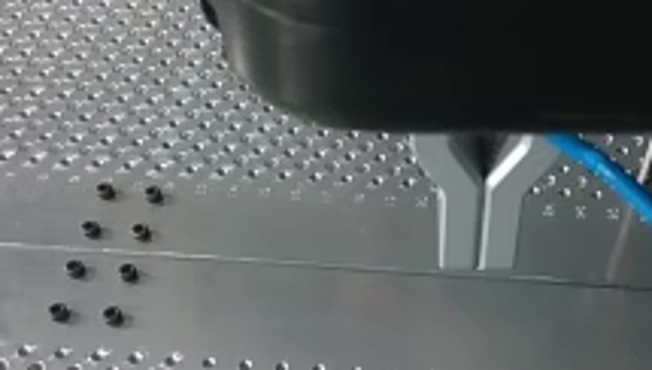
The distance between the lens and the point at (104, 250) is 56 cm.
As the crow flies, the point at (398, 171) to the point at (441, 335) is 13 cm.
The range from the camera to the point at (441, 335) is 51 cm.
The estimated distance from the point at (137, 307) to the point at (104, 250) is 5 cm.
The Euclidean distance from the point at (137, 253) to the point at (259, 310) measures 8 cm.
